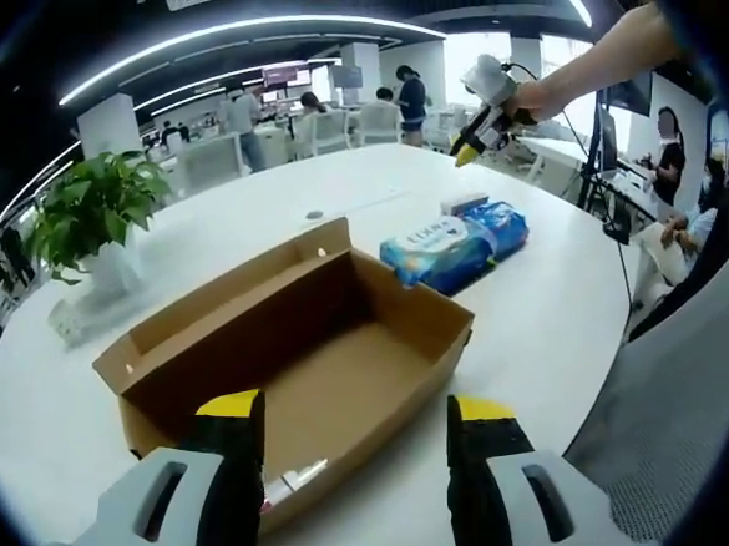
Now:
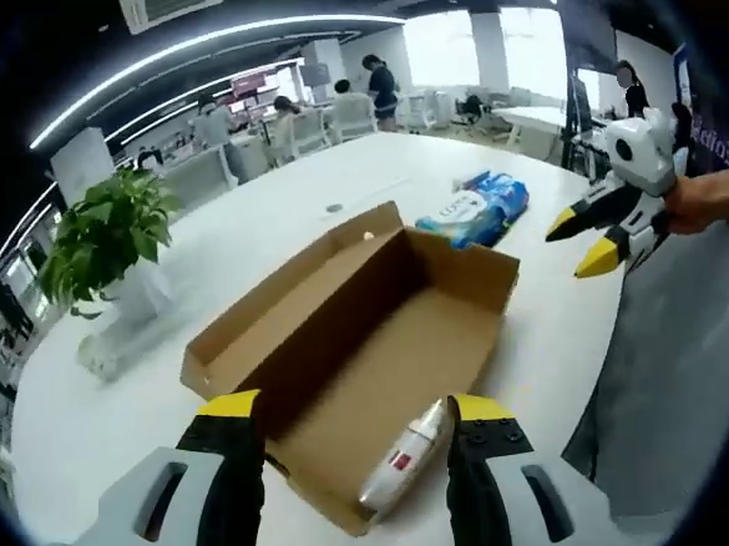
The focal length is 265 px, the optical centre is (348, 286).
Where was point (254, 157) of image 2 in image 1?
[275, 149]
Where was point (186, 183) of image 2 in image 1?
[202, 164]
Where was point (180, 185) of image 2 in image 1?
[195, 165]
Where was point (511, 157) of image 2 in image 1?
[523, 187]
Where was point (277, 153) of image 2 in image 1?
[298, 149]
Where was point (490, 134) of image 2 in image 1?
[515, 162]
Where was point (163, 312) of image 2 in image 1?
[133, 291]
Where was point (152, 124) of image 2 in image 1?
[183, 100]
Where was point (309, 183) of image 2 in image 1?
[303, 185]
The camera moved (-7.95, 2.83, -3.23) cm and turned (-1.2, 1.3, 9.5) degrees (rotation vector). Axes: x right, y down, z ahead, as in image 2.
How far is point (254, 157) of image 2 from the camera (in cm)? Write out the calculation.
Match in image 1: (275, 149)
Lens distortion: too large to triangulate
Estimated depth ~ 276.2 cm
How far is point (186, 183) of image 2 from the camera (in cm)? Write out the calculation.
Match in image 1: (202, 164)
Lens distortion: too large to triangulate
Estimated depth ~ 143.7 cm
